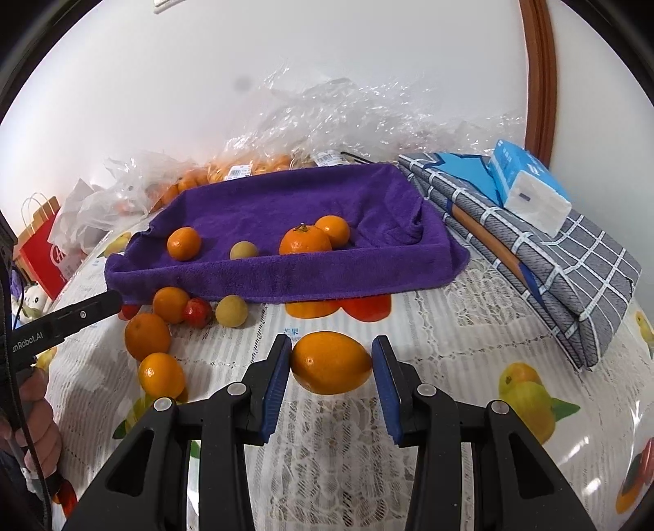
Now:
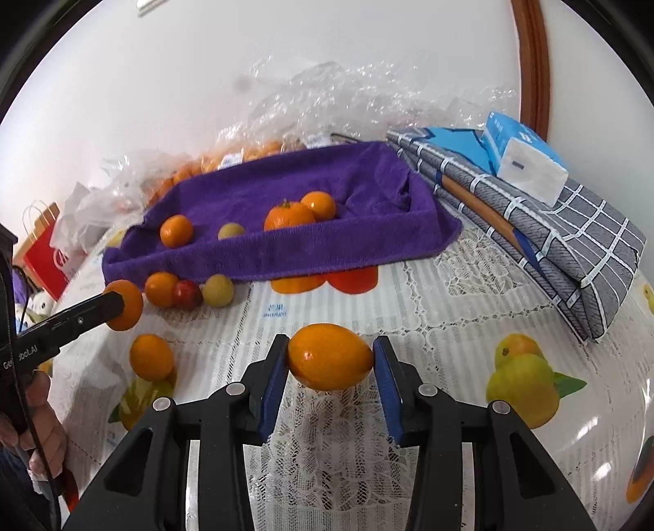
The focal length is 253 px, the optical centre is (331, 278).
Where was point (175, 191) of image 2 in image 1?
[181, 199]
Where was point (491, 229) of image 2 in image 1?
[498, 261]
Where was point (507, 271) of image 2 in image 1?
[511, 302]
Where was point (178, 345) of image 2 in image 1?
[189, 364]
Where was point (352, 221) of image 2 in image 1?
[371, 251]
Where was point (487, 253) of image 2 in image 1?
[493, 285]
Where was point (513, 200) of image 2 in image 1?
[521, 235]
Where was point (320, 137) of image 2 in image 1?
[330, 155]
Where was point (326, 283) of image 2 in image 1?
[341, 309]
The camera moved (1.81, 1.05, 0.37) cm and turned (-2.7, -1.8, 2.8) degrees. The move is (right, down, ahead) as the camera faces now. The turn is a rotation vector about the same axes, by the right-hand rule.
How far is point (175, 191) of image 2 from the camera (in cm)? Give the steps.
Match in image 1: (181, 199)
Lens distortion: too large to triangulate
Depth by eye ≈ 32.4 cm
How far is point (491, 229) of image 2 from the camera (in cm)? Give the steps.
Match in image 1: (498, 261)
Lens distortion: too large to triangulate
Depth by eye ≈ 18.7 cm
